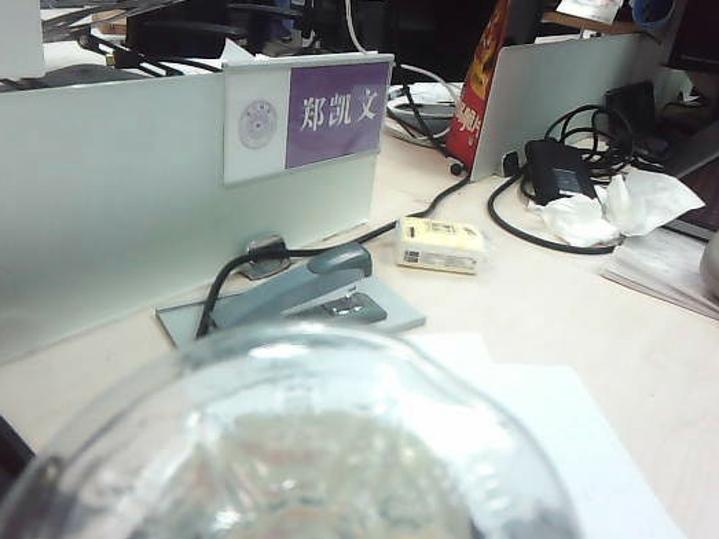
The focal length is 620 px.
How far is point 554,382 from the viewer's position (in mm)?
442

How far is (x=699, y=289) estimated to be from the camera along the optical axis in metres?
0.582

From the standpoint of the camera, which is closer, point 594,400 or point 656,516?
point 656,516

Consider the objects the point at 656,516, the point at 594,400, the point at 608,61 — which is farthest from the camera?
the point at 608,61

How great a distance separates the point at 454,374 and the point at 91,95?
29.0cm

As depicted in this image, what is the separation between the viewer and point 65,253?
0.398 m

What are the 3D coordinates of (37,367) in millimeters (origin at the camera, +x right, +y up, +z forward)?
(-199, -61, 396)

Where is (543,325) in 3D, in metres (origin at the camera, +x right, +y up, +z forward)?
(0.151, -0.046, 0.507)

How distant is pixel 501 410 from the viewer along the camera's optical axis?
16.04 inches

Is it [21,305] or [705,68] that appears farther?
[705,68]

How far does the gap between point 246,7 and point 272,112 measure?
5.710 ft

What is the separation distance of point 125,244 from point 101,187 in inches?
1.85

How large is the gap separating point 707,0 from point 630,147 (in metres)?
0.282

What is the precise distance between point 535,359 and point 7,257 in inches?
14.02

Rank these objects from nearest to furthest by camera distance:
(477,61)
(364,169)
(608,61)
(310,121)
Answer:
(310,121), (364,169), (477,61), (608,61)

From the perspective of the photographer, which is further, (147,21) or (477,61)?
(147,21)

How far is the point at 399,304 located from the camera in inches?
19.71

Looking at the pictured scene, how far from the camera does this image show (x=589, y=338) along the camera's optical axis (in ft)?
1.629

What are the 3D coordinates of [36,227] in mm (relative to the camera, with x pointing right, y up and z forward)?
(-191, 25, 377)

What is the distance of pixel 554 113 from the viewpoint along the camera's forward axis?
86.6 cm

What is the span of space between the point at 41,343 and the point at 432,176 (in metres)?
0.497

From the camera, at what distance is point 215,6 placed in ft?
6.014

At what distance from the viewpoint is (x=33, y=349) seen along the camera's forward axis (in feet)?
1.345
